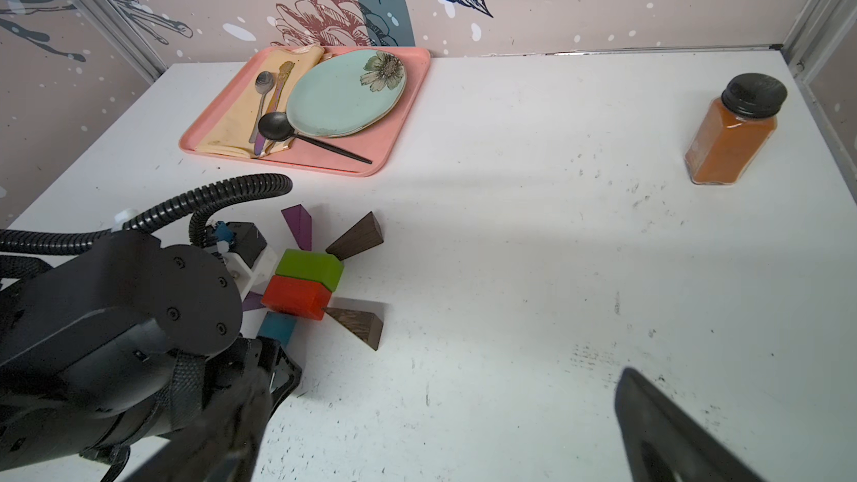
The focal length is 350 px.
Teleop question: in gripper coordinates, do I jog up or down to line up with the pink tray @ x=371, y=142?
down
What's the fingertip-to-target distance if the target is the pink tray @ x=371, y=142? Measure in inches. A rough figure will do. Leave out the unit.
17
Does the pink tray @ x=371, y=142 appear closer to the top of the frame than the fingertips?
yes
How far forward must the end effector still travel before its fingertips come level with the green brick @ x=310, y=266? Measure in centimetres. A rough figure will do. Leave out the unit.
23
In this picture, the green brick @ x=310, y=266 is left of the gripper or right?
left
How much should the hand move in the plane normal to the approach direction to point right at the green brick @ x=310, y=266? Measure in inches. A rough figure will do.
6 to the left and 6 down
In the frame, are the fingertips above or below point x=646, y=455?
above
